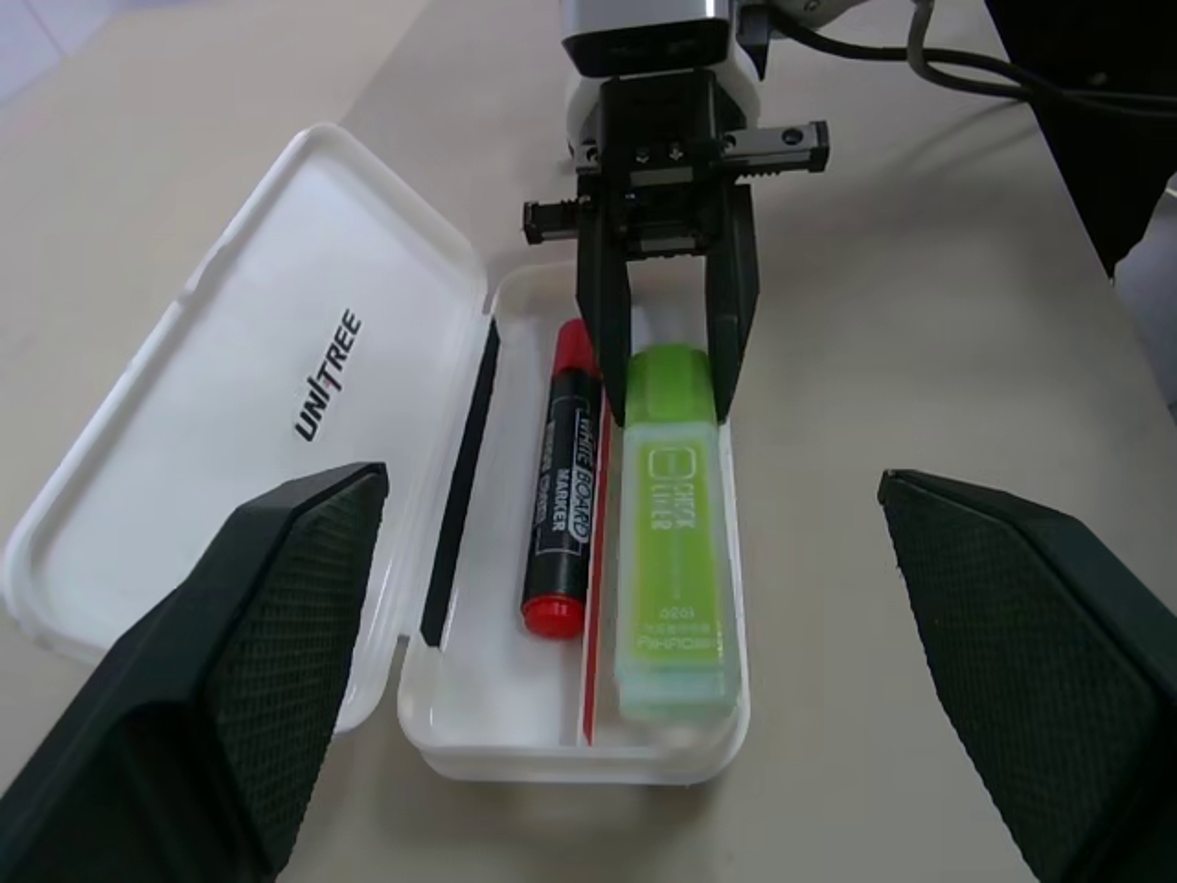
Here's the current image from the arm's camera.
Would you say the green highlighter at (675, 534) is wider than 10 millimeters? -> yes
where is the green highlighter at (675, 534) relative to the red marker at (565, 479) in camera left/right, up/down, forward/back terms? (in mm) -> 30 millimeters to the right; 13 millimeters down; 37 millimeters back
